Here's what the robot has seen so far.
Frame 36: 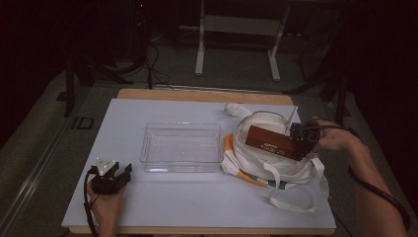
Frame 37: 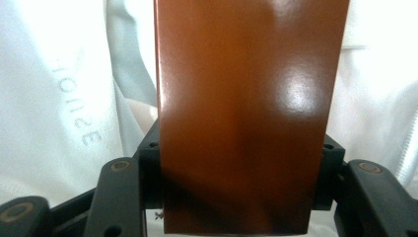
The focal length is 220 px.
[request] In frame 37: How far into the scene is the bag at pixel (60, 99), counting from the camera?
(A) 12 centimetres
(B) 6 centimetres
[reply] A
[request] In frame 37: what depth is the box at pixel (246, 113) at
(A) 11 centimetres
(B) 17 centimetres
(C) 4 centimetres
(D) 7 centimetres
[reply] D
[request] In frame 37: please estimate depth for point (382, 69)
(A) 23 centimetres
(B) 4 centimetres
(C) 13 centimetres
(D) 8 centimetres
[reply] C
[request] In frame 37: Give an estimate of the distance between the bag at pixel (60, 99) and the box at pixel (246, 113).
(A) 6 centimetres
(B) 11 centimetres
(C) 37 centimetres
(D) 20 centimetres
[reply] B
